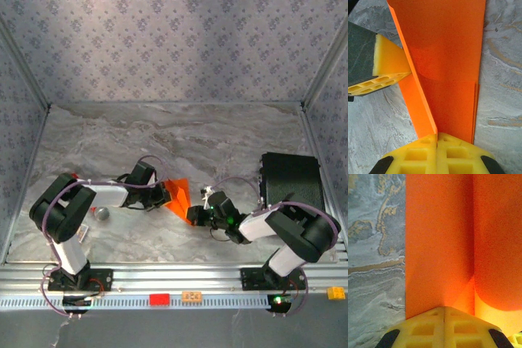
Input: Which is farther from the spot the photo was taken from, the surface at (495,266) or the surface at (414,338)? Return JSON.
Output: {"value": "surface at (495,266)"}
Input: Which is farther from the spot the photo was taken from, the surface at (422,261) or the surface at (466,294)? Return JSON.
Output: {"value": "surface at (466,294)"}
Input: How much distance separates the camera from the surface at (502,208) (centimetres)? A rough figure will do. Return JSON.
Output: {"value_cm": 7}
Input: Distance of the paper at (439,246) from the lens (centimetres)? A rough figure will do. Return JSON.
Output: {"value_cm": 8}
Input: Please give distance of the paper at (439,246) from the surface at (414,338). I need it in centimetres. A rough figure will do. Return JSON.
Output: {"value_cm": 4}
Input: How far into the scene is the surface at (424,282), counting from the camera (centimetres)? A rough figure will do. Return JSON.
Output: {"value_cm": 8}
